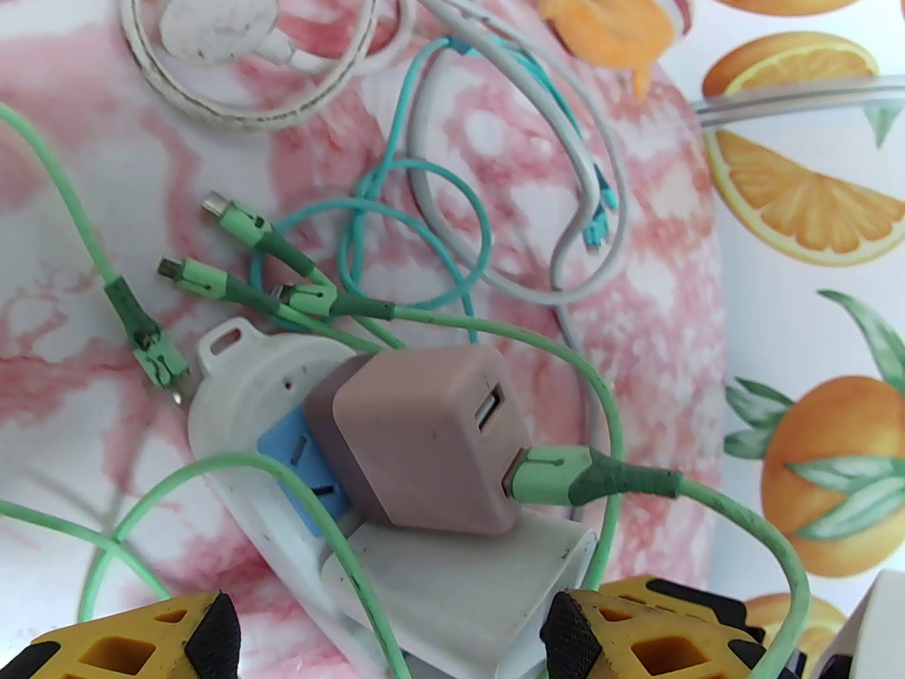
Operator: Ranking the objects by how close they appear to the image's bottom edge, closest first, does the white adapter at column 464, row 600 rank above the pink adapter plug?
Robot: yes
Operator: If your eyes travel down the frame, which of the pink adapter plug or the white adapter is the final one they meet?
Robot: the white adapter
